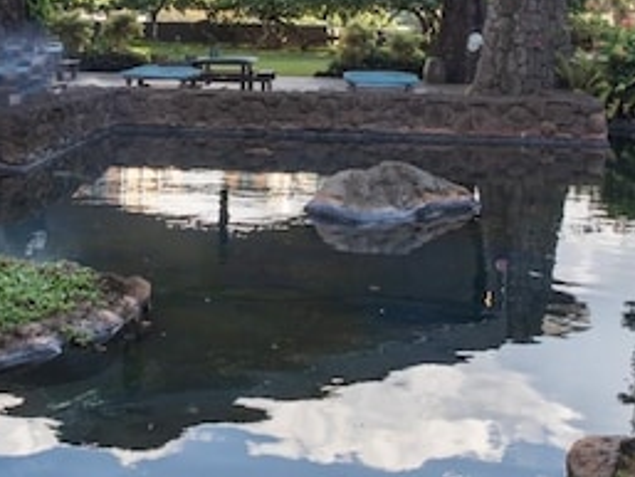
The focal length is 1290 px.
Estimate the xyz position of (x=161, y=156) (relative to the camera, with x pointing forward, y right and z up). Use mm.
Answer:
(16414, -1984, 1040)

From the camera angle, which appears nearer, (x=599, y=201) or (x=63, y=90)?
(x=599, y=201)

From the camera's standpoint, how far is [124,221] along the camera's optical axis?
1136cm

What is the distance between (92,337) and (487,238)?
490 centimetres

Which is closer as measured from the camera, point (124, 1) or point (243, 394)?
point (243, 394)

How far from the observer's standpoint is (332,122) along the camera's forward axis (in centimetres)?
1906

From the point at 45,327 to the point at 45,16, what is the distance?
23666 mm

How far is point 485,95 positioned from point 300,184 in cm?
574

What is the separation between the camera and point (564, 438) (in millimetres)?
6272

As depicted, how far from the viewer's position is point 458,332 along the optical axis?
818cm

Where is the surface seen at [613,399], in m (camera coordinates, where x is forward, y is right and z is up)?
(6.94, 1.50, -0.82)

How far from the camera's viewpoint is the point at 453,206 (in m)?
12.7

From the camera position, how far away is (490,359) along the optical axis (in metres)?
7.60

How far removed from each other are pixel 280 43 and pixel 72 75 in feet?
40.0

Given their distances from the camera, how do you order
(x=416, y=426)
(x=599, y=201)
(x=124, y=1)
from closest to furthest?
(x=416, y=426)
(x=599, y=201)
(x=124, y=1)

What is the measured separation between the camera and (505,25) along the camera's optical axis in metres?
19.4

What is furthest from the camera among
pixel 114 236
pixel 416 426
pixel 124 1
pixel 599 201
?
pixel 124 1

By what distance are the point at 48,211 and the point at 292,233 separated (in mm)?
2318

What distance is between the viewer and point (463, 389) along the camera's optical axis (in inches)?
276

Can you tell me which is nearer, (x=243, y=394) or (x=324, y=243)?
(x=243, y=394)

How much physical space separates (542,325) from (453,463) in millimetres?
2740

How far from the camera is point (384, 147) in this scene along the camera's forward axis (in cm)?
1808

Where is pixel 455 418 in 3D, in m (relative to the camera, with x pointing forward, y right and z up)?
(6.49, 0.66, -0.88)
